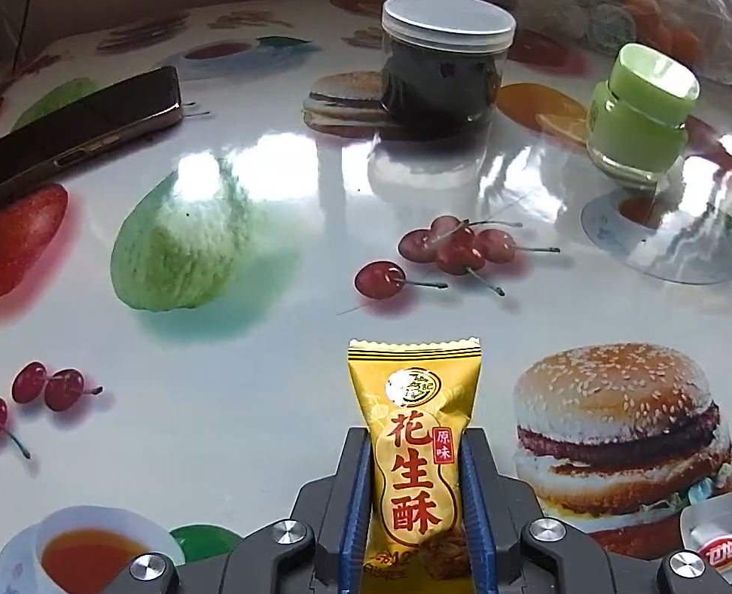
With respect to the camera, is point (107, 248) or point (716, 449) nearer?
point (716, 449)

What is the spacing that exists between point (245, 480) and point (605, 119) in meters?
0.23

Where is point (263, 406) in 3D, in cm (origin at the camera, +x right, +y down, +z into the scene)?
(-3.4, 3.5, 14.7)

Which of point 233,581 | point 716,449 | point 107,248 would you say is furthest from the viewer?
point 107,248

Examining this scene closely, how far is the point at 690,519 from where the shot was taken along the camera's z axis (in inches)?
4.19

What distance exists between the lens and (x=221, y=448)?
0.14 metres

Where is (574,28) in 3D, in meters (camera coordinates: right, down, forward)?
(0.174, -0.239, 0.326)

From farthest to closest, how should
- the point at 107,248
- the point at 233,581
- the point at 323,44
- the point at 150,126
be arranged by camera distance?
the point at 323,44 > the point at 150,126 > the point at 107,248 > the point at 233,581

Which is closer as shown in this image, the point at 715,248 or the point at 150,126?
the point at 715,248

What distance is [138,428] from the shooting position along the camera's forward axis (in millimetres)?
141

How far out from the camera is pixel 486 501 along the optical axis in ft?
0.27

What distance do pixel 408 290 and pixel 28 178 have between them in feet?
0.76

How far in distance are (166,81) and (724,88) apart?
487 mm

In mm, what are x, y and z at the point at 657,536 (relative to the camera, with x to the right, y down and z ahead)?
(96, 79, 116)

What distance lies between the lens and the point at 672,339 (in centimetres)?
16.1

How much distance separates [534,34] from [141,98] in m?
0.31

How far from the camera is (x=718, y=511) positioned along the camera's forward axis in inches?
4.12

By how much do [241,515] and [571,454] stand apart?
0.11 m

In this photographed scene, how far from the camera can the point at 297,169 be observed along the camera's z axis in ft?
0.70

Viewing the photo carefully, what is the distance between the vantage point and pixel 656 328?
0.16m

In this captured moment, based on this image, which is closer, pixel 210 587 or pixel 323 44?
pixel 210 587

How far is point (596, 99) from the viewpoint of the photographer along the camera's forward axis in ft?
0.70

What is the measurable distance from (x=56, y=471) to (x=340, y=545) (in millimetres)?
123
